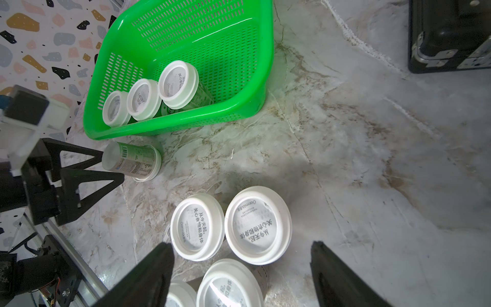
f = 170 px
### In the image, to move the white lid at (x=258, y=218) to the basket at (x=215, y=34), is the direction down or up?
up

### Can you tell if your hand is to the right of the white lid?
no

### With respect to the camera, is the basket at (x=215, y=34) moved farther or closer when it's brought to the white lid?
closer

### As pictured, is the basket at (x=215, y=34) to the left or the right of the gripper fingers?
left

